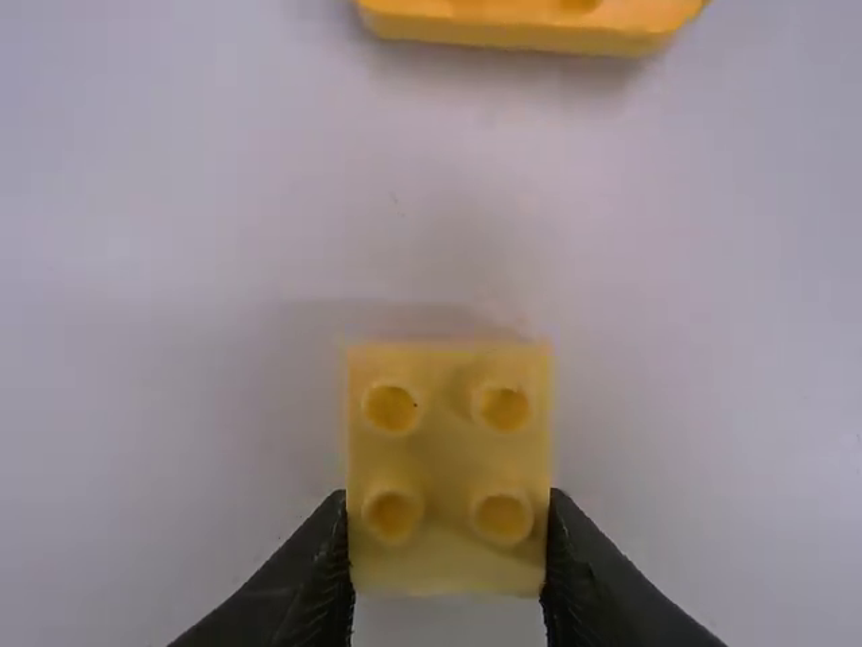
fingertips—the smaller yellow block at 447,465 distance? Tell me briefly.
The separation between the fingertips and the smaller yellow block at 447,465 measures 2.1 cm.
